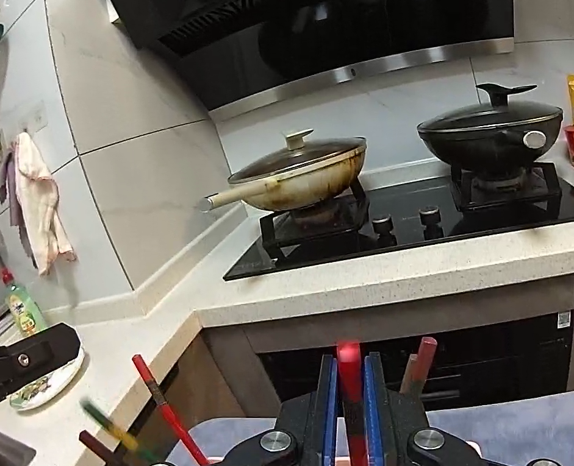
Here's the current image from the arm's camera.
Depth of the red chopstick seen at (353, 413) from the viewer?
1) 108mm
2) 59mm
1)
What's the spatial distance between pixel (319, 434) and the red chopstick seen at (353, 413)?
1) 22mm
2) 8mm
3) 14mm
4) 35mm
4)
Which sits closer to the camera, pixel (231, 19) or pixel (319, 434), in this frame?
1) pixel (231, 19)
2) pixel (319, 434)
2)
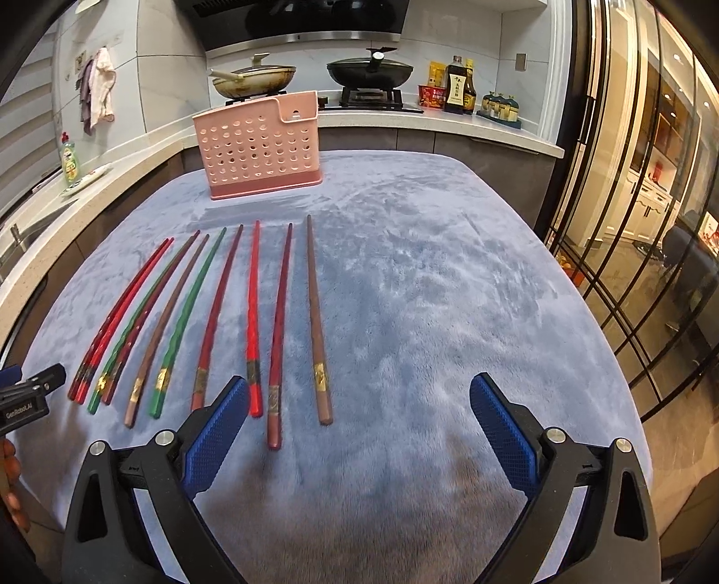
Depth of the brown chopstick seen at (320, 386) from the viewer?
1) 160mm
2) 74mm
1)
What's the spatial distance between pixel (327, 88) and the brown chopstick seen at (320, 386)?
1) 2303mm
2) 3882mm
3) 6545mm
4) 1366mm
4)
Which sits closer to the camera, pixel (327, 88) or the dark red chopstick seen at (275, 418), in this frame?
1) the dark red chopstick seen at (275, 418)
2) pixel (327, 88)
1)
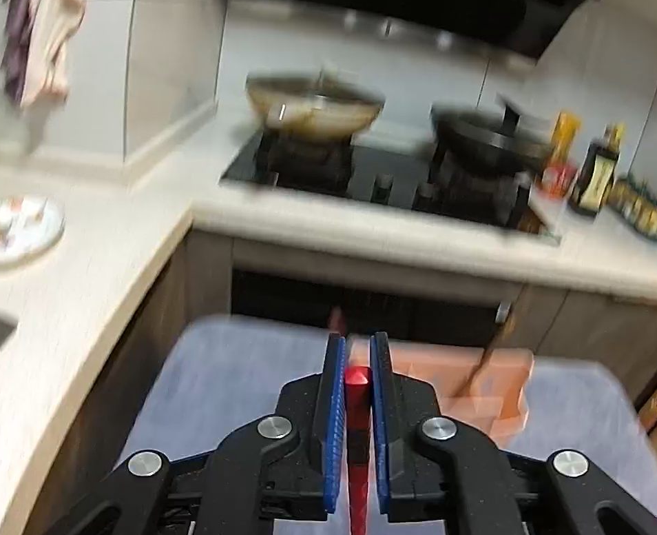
Depth of pixel (354, 154) from the viewer?
1) 1097mm
2) 202mm
3) 624mm
4) 355mm
1)
What's the spatial distance between pixel (298, 215) and pixel (32, 201)?
1) 121mm
2) 244mm
3) 987mm
4) 490mm
4)
Which sits closer to the camera, pixel (343, 21) or pixel (298, 215), in this frame?
1) pixel (298, 215)
2) pixel (343, 21)
1)
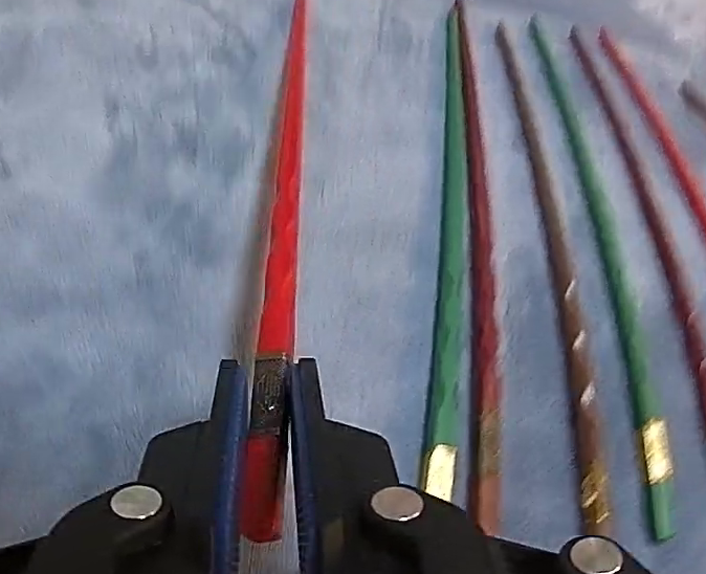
Depth of the bright red chopstick seen at (282, 201) from the viewer?
1) 195mm
2) 364mm
3) 56mm
4) 105mm
1)
What's the spatial distance between pixel (70, 203) and the bright red chopstick seen at (282, 201)?
1) 136mm
2) 33mm
3) 16mm
4) 67mm
4)
Which sits closer to the camera, pixel (357, 316) or pixel (568, 235), in this frame?
1) pixel (357, 316)
2) pixel (568, 235)
1)
